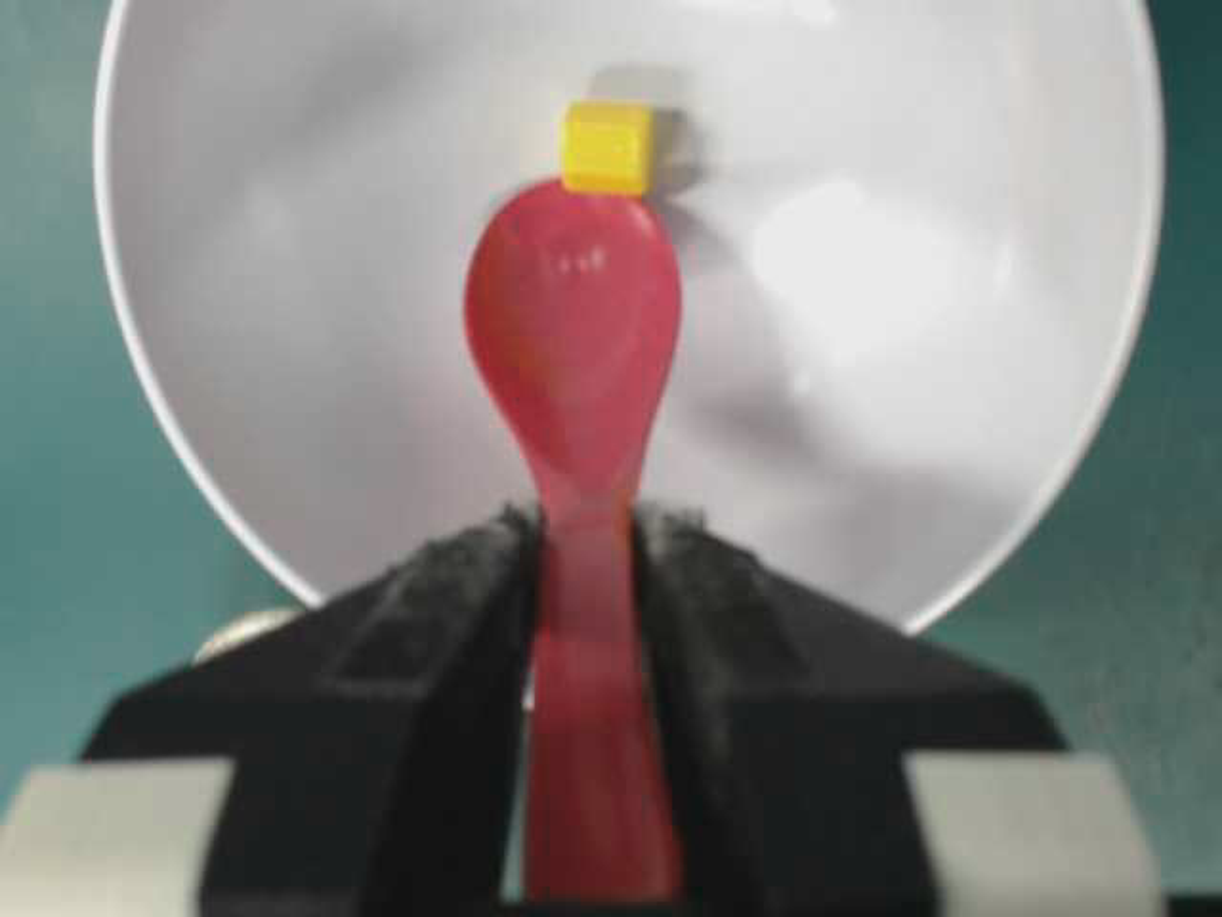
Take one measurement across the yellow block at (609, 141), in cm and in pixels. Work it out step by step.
True size ≈ 1.5 cm
Edges: (605, 193), (613, 102)
Size in the image = √((613 − 605)² + (193 − 102)²) = 91 px
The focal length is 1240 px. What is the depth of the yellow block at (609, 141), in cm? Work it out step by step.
Depth = focal length × true size / size in the image = 1240 × 1.5 / 91 = 20.4 cm
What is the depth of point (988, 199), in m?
0.185
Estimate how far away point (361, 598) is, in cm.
11.1
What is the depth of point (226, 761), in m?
0.077
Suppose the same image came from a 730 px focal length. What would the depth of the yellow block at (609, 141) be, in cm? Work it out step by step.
Depth = focal length × true size / size in the image = 730 × 1.5 / 91 = 12.0 cm
